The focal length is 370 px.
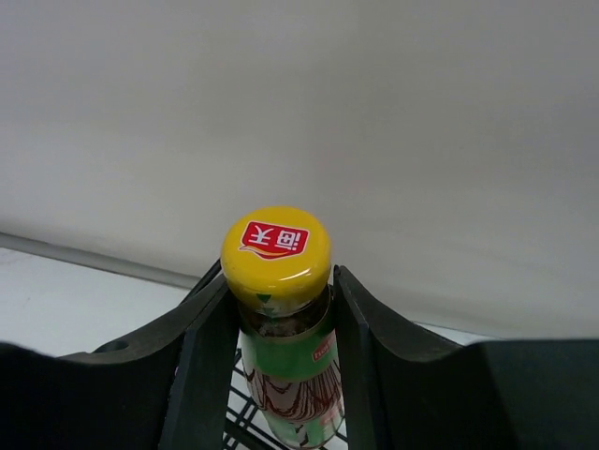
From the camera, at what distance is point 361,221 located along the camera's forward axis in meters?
0.342

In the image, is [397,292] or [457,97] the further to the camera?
[397,292]

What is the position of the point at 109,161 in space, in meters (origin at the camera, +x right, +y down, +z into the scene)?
(-0.192, -0.066, 0.369)

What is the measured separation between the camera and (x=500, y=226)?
302mm

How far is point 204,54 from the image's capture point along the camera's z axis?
0.253 m

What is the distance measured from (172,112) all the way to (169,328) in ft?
0.835

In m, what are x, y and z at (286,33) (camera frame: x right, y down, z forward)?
(-0.009, -0.120, 0.227)

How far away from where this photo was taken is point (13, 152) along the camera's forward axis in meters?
0.400

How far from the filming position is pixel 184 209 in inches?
15.74

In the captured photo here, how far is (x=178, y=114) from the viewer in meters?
0.300

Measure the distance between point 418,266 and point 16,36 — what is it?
39.4 centimetres

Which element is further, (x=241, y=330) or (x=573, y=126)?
(x=573, y=126)

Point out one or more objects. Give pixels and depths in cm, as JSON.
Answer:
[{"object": "yellow-capped sauce bottle", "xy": [281, 356], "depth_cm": 12.0}]

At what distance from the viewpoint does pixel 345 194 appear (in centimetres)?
32.1

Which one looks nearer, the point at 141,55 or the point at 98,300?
the point at 141,55

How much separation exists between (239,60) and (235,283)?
0.197 meters

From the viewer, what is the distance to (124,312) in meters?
0.467
